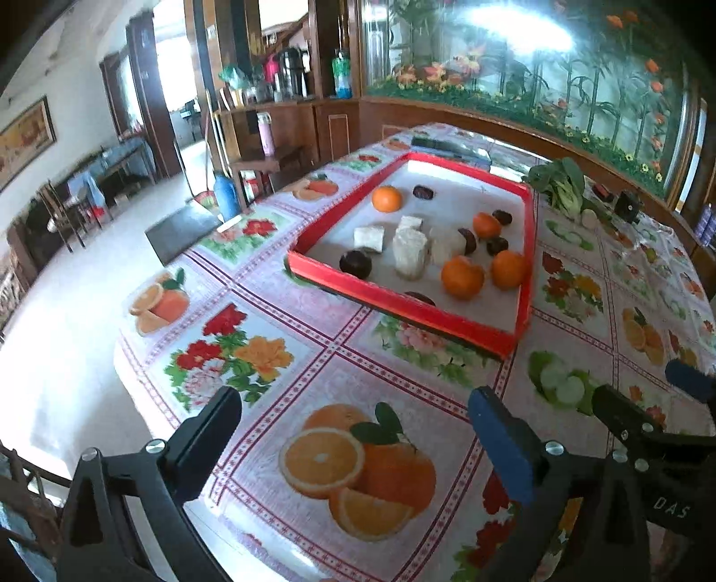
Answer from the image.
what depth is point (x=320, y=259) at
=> 25 cm.
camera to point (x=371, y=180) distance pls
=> 32 cm.
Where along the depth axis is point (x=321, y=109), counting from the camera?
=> 118 cm.
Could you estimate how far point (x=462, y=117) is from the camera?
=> 99 cm.
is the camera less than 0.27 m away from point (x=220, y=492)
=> Yes.
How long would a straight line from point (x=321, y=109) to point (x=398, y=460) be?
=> 156 cm.
